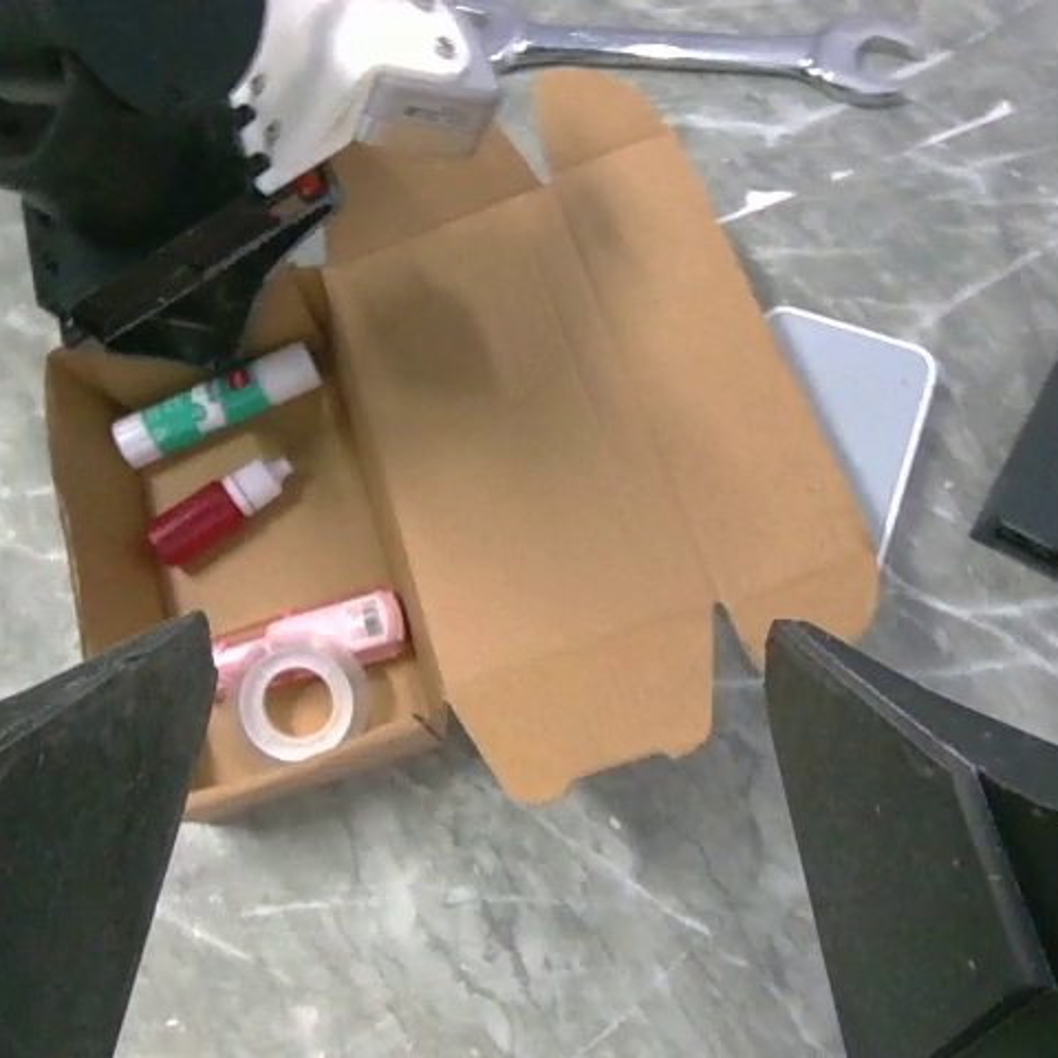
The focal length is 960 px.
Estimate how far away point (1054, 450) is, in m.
0.34
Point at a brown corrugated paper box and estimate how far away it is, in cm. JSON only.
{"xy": [569, 479], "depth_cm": 31.2}
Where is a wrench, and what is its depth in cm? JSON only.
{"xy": [823, 56], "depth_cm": 43.8}
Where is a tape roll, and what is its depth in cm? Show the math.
Position in the image: (318, 660)
Edge pixels: (234, 699), (364, 699)
Apparent size = 364 - 234 = 130 px
True size: about 4.6 cm
Distance = focal length * true size / apparent size = 960 * 4.6 / 130 = 34.0 cm
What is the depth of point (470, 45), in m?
0.27
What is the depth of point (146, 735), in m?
0.12
